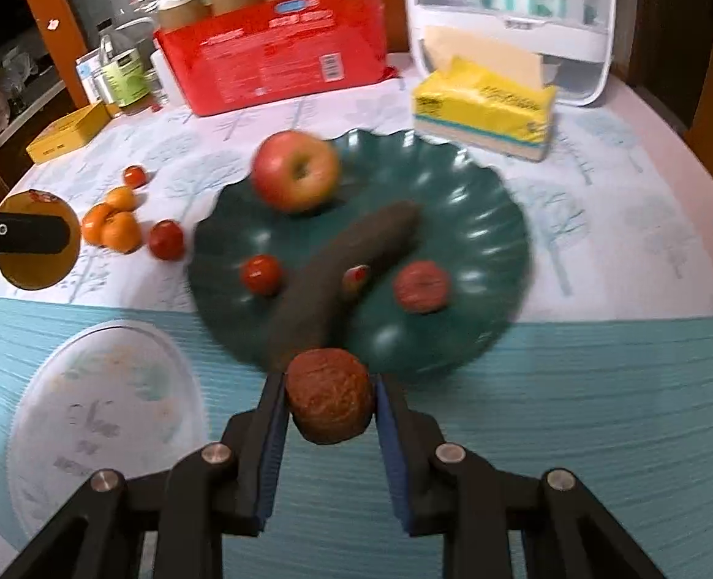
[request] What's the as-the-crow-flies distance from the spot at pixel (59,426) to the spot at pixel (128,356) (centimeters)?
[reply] 8.6 cm
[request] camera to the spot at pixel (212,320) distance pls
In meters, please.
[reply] 0.219 m
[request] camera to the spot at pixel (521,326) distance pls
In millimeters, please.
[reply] 220 mm
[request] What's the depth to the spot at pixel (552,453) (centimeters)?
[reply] 17.1 cm
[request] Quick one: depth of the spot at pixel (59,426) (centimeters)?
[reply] 20.4 cm
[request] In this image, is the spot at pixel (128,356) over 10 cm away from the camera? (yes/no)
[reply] yes
